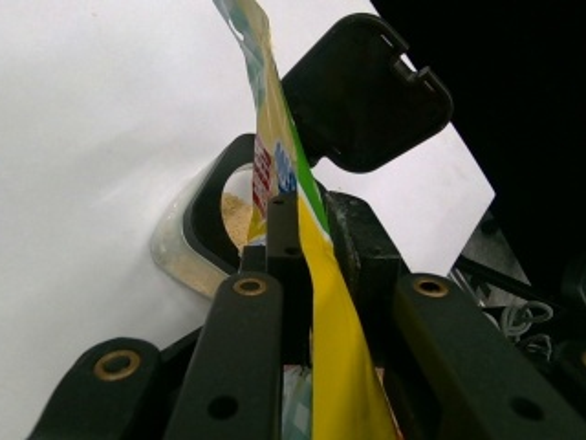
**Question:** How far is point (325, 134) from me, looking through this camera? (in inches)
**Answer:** Somewhere near 9 in.

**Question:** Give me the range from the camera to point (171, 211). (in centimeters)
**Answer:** Roughly 27 cm from the viewpoint.

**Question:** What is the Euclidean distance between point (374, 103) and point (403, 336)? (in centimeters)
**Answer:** It comes to 15 cm.

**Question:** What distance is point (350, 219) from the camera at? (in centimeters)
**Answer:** Roughly 10 cm.

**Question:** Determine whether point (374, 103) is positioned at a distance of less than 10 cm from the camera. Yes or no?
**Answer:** no

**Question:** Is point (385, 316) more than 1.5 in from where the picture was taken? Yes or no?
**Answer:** yes

